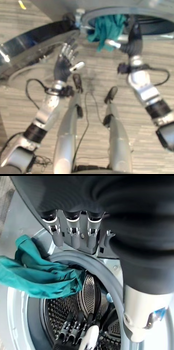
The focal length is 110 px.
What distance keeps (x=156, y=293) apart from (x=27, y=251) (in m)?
0.336

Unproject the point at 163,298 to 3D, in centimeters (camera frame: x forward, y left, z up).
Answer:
(6.4, -4.5, -2.1)

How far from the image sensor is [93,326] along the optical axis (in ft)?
0.840

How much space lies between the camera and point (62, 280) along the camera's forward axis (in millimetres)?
321

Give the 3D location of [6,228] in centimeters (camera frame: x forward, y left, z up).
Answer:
(41.9, 28.3, 12.3)

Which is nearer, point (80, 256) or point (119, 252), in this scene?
point (119, 252)

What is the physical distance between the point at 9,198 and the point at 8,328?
1.525 feet

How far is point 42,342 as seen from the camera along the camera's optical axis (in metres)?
0.335

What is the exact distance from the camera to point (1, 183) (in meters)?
0.400

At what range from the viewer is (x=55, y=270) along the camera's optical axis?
1.051 feet

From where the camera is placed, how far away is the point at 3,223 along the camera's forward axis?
1.477ft

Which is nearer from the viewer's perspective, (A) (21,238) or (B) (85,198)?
(B) (85,198)

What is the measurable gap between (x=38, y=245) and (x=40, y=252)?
0.021m

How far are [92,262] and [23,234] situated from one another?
258mm

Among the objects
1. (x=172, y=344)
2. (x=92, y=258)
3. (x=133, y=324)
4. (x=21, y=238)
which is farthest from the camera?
(x=21, y=238)

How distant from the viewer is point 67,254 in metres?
0.287

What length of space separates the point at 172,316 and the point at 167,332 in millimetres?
26

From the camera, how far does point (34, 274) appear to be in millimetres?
299

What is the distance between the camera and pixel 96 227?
0.144m

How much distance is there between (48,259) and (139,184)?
314 millimetres

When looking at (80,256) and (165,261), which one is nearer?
(165,261)

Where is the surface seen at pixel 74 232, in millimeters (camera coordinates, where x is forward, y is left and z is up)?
(160, 17, 42)

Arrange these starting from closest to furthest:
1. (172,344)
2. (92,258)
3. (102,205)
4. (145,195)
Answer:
(145,195) → (102,205) → (172,344) → (92,258)
